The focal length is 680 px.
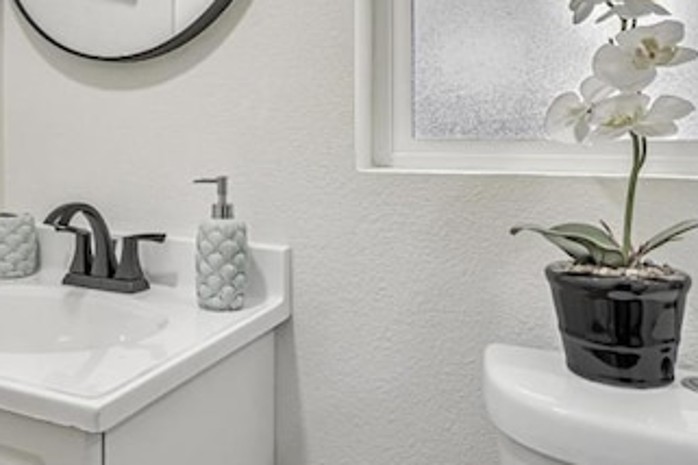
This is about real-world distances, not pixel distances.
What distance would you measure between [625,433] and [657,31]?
0.42 m

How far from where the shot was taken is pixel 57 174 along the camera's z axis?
1216mm

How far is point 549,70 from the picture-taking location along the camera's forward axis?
103 cm

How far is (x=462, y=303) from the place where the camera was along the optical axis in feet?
3.30

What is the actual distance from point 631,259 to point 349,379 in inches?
17.3

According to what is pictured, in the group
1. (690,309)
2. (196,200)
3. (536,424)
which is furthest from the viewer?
(196,200)

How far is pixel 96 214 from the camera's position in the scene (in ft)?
3.60

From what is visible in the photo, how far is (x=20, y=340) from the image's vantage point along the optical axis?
107cm

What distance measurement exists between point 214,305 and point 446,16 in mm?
572

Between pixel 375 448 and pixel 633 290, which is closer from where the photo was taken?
pixel 633 290

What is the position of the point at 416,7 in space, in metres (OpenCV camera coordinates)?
(0.11, -0.36, 1.08)

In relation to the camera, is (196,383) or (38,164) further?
(38,164)

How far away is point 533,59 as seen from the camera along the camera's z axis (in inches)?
40.9

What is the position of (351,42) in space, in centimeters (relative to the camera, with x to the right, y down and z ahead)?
(0, -29, 102)

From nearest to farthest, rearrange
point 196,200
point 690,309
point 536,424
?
point 536,424 < point 690,309 < point 196,200

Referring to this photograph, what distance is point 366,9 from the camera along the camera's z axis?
1050 mm

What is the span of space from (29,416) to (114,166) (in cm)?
59

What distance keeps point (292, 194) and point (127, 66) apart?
39cm

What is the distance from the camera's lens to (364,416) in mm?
1072

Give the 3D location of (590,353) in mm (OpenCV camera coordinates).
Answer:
(253, 124, 811)

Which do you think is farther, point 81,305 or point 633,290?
point 81,305

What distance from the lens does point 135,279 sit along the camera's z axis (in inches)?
42.9

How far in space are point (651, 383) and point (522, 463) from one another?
0.16 meters
